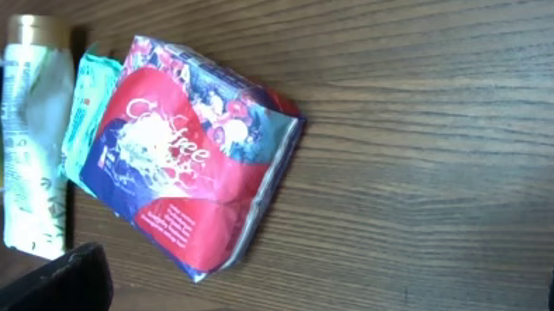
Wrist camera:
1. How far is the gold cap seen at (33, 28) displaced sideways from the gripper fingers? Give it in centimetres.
Left by 24.5 cm.
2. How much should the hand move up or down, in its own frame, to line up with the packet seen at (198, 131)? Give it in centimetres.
Down by 6.4 cm.
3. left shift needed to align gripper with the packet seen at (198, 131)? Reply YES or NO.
YES.
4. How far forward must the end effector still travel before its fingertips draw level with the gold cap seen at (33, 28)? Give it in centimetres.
29.1 cm.
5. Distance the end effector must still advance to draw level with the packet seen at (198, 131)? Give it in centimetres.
17.9 cm.
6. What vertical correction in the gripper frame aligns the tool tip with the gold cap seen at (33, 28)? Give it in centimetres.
Down by 2.9 cm.
